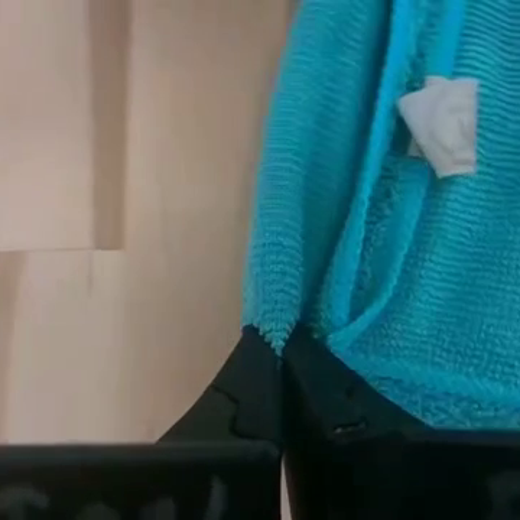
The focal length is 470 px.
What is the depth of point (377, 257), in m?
0.107
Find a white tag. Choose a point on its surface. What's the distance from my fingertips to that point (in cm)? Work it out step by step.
Where the fingertips would meet: at (263, 342), depth ≈ 10.9 cm
White tag: at (441, 123), depth ≈ 10.5 cm
Ahead = object depth − fingertip depth = 10.5 − 10.9 = -0.4 cm
Right of the fingertips ≈ 4.0 cm
Down from the fingertips ≈ -5.0 cm
Total distance = √(ahead² + right² + down²) = √((-0.4)² + 4.0² + (-5.0)²) = 6.4 cm
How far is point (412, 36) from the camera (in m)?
0.108
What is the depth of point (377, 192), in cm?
10.9
